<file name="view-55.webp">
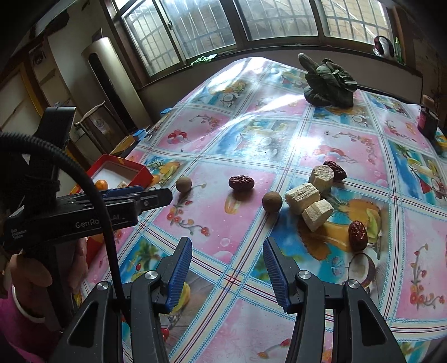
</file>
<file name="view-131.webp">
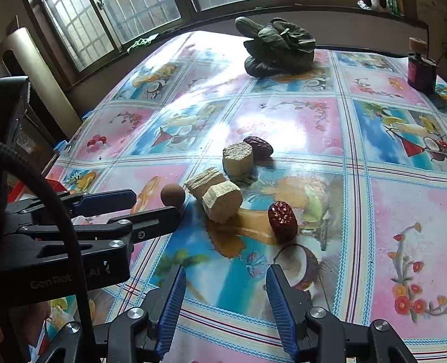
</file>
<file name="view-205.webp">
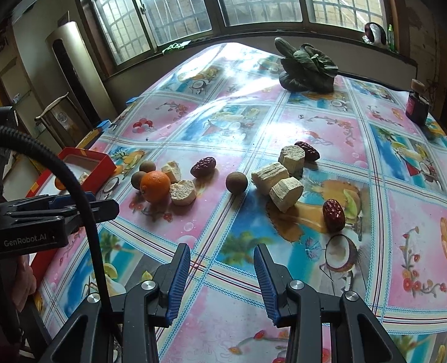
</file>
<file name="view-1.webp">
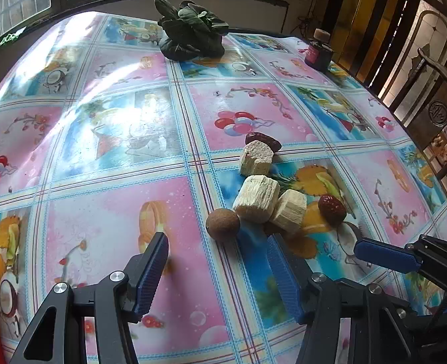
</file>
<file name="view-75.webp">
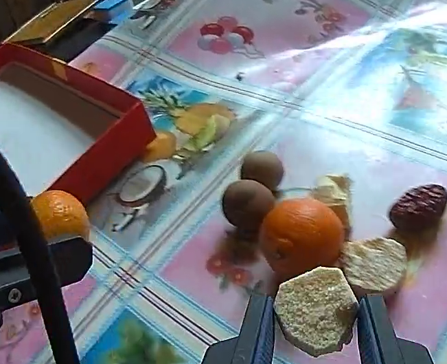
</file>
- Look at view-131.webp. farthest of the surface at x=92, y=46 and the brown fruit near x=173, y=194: The surface at x=92, y=46.
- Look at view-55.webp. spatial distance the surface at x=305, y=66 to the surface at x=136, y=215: 0.441 metres.
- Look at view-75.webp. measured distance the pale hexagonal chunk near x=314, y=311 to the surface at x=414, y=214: 0.085 metres.
